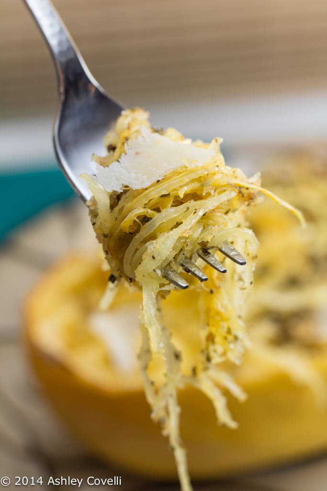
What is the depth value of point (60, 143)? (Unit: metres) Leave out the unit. 0.308
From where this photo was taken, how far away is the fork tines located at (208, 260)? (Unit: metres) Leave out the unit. 0.256
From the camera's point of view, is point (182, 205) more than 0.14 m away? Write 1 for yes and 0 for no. 1
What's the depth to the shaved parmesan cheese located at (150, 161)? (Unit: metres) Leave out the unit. 0.263
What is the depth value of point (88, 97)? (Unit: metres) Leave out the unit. 0.326
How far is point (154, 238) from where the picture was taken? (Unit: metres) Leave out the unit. 0.264
